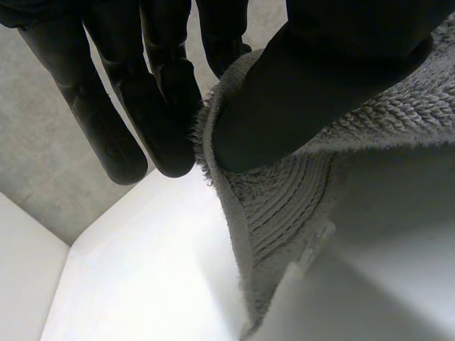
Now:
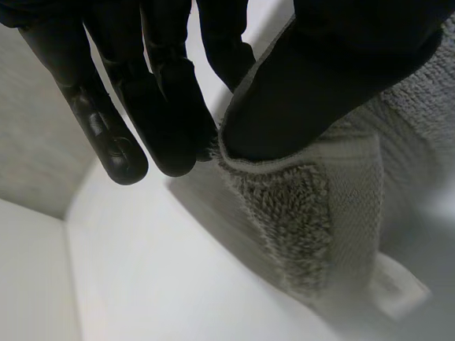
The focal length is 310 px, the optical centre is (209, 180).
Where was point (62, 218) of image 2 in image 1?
[70, 243]
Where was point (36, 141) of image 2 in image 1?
[73, 161]
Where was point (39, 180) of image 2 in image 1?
[62, 199]
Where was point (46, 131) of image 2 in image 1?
[85, 155]
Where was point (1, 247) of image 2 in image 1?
out of view
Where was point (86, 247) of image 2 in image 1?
[76, 286]
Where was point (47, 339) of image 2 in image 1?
out of view
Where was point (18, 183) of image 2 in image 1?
[42, 196]
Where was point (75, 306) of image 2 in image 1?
out of view
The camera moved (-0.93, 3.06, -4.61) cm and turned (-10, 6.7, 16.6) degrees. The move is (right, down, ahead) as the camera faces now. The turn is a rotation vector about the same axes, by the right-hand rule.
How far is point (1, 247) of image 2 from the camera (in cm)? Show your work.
Same point in image 1: out of view, so can't triangulate
Estimated depth ~ 51.3 cm
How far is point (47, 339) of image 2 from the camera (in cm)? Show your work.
Same point in image 1: out of view, so can't triangulate
Estimated depth ~ 40.3 cm
